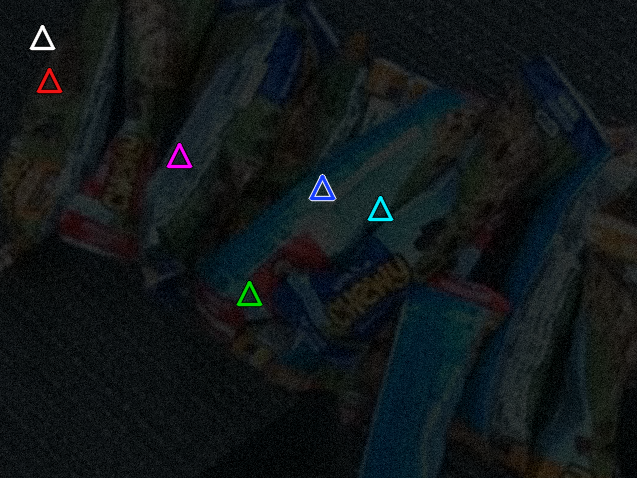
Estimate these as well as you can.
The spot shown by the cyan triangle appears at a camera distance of 28.1 cm.
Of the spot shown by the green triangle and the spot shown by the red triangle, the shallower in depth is the spot shown by the green triangle.
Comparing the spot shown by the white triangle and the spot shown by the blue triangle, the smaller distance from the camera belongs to the spot shown by the blue triangle.
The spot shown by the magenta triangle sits 30.3 cm from the camera.
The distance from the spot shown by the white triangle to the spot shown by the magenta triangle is 13.0 cm.
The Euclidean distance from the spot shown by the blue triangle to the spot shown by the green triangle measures 4.6 cm.
